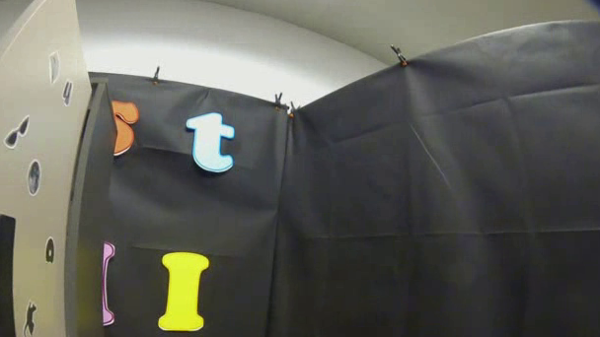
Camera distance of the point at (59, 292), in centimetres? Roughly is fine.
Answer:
34 cm from the camera.
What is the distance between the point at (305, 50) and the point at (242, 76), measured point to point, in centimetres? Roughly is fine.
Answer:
65 cm
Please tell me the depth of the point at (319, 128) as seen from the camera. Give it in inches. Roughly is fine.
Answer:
That's 49 in.
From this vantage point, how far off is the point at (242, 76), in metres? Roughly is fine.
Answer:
It's roughly 1.54 m from the lens.
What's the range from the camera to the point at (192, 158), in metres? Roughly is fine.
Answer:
Estimated at 1.15 m.
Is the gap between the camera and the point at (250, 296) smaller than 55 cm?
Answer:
No.
